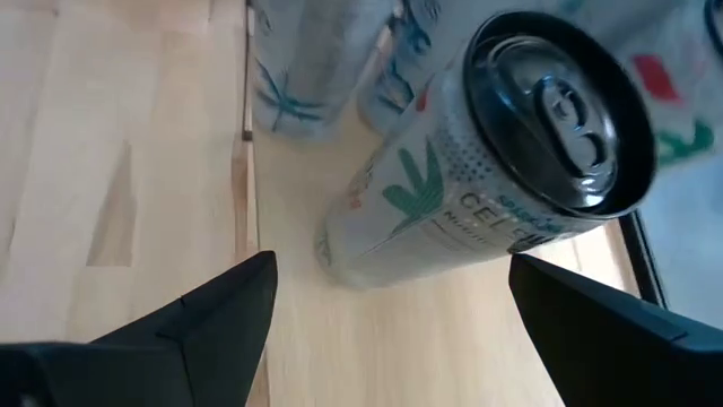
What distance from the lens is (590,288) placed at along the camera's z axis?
80 mm

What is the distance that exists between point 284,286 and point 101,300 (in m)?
0.19

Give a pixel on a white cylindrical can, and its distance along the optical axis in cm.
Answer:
[486, 170], 9.1 cm

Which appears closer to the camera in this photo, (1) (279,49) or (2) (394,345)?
(1) (279,49)

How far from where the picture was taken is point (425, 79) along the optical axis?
188mm

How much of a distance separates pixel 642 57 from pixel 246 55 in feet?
1.22

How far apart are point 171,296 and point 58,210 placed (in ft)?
0.38

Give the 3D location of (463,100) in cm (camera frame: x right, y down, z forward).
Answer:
(2.3, -2.5, 9.0)

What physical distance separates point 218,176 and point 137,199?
0.233 feet

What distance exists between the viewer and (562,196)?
8.8cm

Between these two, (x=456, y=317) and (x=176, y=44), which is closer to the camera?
(x=456, y=317)

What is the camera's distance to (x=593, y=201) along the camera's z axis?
0.09 m

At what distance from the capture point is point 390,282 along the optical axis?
18.2cm

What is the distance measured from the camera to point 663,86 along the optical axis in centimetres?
13.0

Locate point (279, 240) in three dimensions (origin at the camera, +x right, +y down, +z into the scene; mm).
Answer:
(-50, 21, 208)

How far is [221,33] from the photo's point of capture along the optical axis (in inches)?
15.68

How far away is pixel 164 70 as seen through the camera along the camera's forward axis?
364 mm

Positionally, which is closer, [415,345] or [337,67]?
[337,67]
